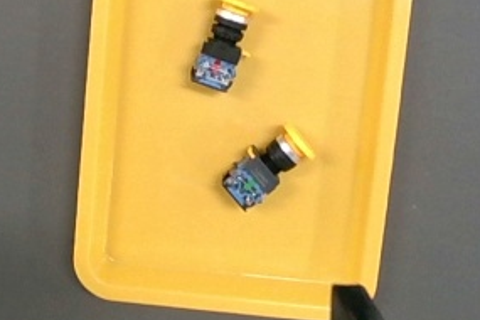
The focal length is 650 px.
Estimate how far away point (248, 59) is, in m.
0.577
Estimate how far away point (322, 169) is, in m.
0.582
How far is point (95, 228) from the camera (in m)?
0.574
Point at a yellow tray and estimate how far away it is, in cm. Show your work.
Location: (162, 236)
Endpoints: (86, 104), (395, 133)
Size in pixels = √((395 − 86)² + (133 − 104)²) = 310 px
Real size ≈ 26.4 cm
Depth = focal length × real size / size in pixels = 650 × 26.4 / 310 = 55.4 cm
